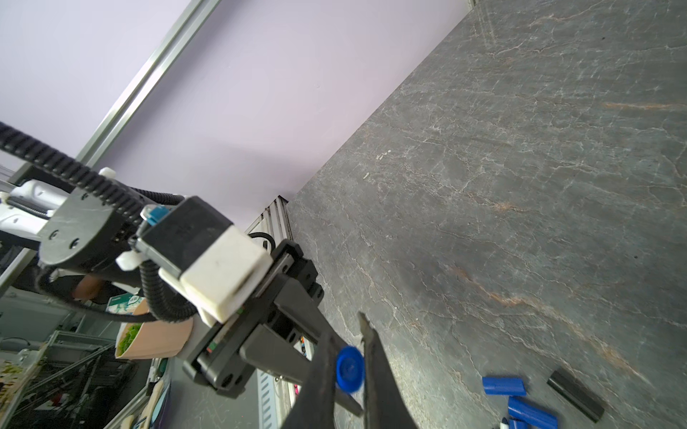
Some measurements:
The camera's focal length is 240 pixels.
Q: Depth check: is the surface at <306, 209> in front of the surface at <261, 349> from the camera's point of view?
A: no
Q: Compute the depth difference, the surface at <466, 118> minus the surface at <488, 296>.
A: about 0.146m
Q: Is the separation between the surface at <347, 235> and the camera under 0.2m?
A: no
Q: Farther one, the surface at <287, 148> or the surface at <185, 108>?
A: the surface at <287, 148>
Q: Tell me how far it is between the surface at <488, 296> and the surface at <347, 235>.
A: about 0.254m
